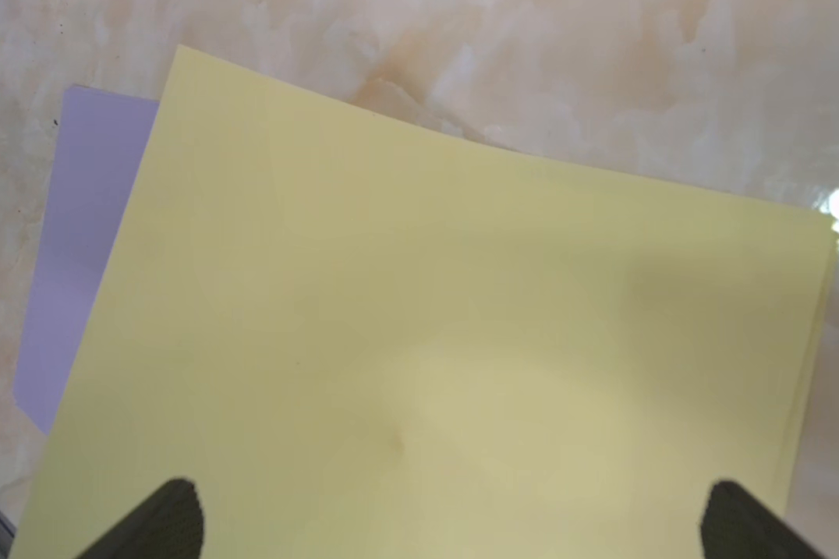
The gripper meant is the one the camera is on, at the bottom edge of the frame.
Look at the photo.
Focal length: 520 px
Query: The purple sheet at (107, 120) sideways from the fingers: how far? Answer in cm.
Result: left 21.3 cm
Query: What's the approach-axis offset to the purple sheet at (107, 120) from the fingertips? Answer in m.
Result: about 0.248 m
